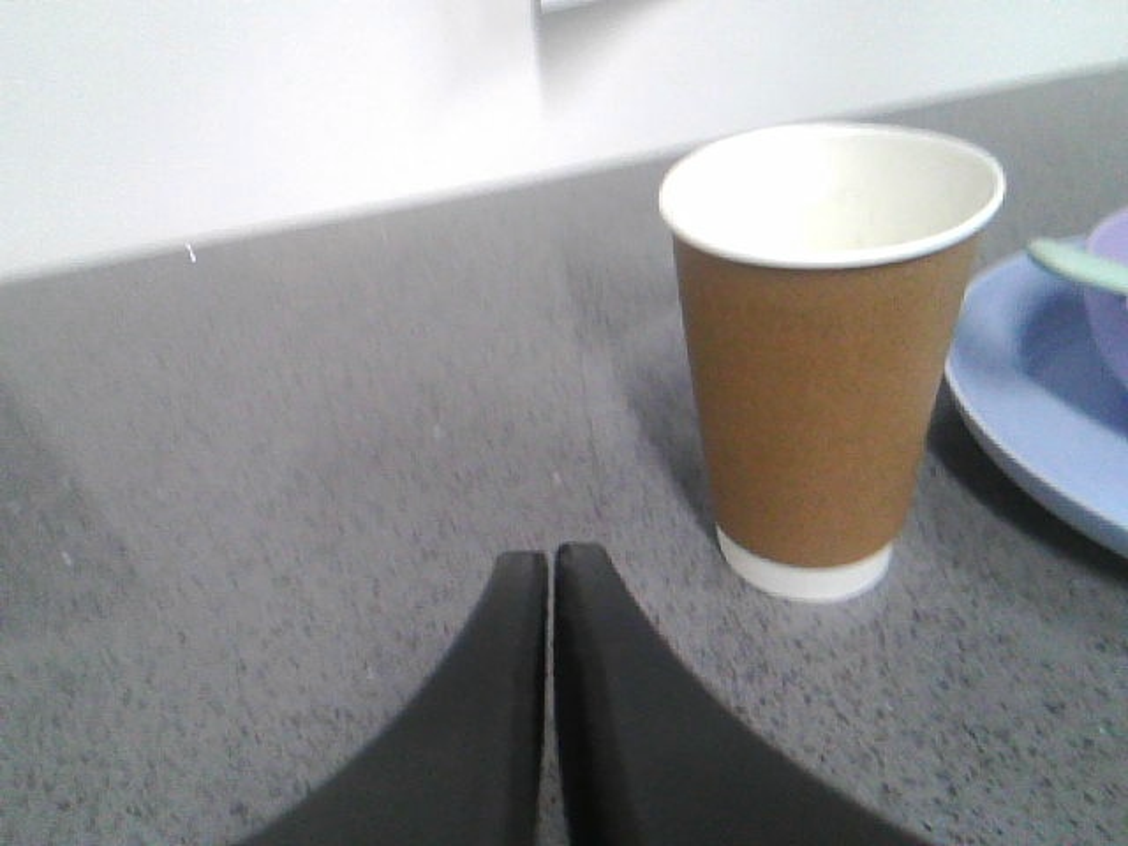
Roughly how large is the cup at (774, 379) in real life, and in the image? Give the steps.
Actual size ≈ 14.6 cm
Endpoints: (721, 553), (853, 123)
Apparent size = √((853 - 721)² + (553 - 123)²) = 450 px
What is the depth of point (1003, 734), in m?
0.245
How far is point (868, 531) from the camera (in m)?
0.267
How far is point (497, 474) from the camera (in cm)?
36.2
